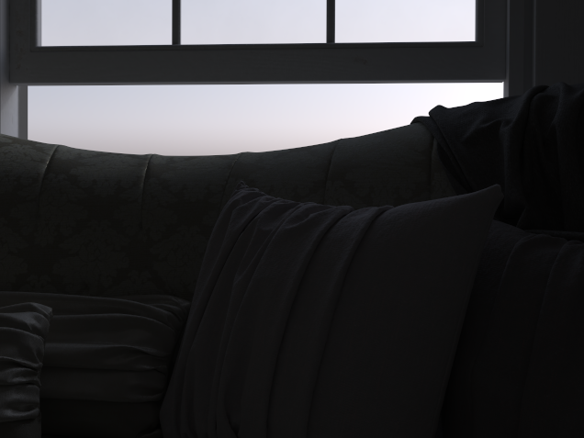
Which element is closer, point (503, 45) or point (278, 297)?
point (278, 297)

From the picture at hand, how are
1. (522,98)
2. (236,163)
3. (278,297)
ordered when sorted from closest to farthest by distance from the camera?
(278,297) < (522,98) < (236,163)

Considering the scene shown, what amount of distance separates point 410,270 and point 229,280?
0.33 m

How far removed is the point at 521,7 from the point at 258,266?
1192 millimetres

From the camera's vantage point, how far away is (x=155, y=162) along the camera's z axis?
174cm

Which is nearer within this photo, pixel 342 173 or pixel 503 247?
pixel 503 247

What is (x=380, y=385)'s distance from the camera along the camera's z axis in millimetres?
1128

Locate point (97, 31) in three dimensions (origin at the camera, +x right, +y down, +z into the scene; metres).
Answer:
(-0.54, -0.52, 2.29)

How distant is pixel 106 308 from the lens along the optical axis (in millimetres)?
1481

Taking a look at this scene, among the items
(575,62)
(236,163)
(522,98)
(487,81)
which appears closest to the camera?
(522,98)

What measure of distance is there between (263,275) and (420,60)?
110 centimetres

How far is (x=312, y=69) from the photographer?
2191 millimetres

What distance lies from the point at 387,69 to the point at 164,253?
0.90 meters

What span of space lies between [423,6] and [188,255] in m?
1.04

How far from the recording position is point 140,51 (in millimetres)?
2248

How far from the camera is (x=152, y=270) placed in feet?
5.19

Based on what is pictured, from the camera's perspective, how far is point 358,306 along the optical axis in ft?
3.82

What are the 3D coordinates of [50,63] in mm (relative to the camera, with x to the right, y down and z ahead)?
(-667, -430, 2282)

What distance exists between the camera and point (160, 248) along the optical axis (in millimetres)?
1594

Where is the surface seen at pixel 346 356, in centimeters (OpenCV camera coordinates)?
(8, 19, 114)

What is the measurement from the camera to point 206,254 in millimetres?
1436

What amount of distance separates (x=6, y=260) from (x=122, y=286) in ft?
0.77

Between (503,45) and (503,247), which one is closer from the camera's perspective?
(503,247)
